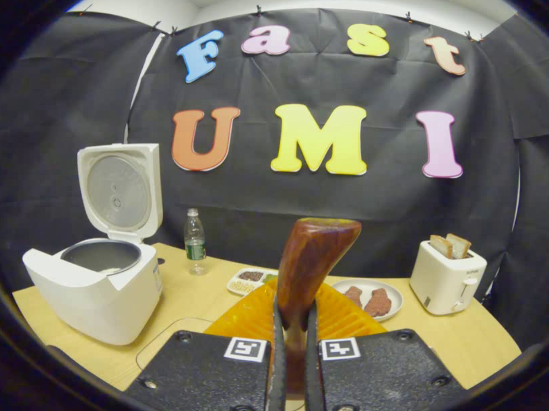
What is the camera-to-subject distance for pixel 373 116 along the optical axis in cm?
74.2

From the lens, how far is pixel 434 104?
63.2 cm

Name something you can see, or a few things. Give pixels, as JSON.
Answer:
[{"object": "table", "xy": [462, 346]}]

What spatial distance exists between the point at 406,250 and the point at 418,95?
2.463 feet

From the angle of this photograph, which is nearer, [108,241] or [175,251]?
[108,241]

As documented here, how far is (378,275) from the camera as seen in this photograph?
0.767 metres

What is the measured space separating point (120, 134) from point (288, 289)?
1276 mm

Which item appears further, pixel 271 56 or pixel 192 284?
pixel 271 56

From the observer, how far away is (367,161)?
2.512ft

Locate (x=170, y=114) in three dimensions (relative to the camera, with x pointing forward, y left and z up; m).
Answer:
(0.908, 0.531, 0.506)

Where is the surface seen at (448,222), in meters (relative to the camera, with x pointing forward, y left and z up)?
(0.665, -0.696, -0.089)

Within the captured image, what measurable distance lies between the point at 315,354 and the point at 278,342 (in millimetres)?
18

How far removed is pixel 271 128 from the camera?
33.22 inches

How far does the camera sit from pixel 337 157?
2.614ft

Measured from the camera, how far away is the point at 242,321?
0.092 meters

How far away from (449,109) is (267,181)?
0.886m

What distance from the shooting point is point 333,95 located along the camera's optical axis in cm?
77.8
